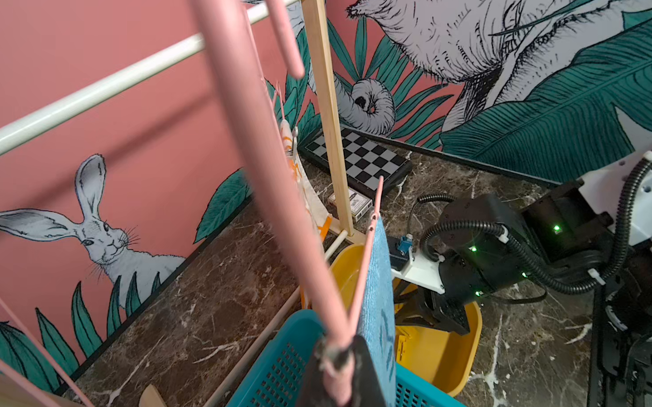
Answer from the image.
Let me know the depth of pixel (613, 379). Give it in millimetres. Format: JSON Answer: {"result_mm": 424}
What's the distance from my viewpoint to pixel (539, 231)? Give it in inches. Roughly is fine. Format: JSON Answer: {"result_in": 13}
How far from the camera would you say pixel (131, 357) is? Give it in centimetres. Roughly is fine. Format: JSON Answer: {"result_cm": 57}
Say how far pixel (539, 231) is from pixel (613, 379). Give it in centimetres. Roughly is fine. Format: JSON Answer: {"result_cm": 28}
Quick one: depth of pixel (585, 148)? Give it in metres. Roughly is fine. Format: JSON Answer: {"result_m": 0.62}
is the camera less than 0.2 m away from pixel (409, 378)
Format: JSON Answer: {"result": false}
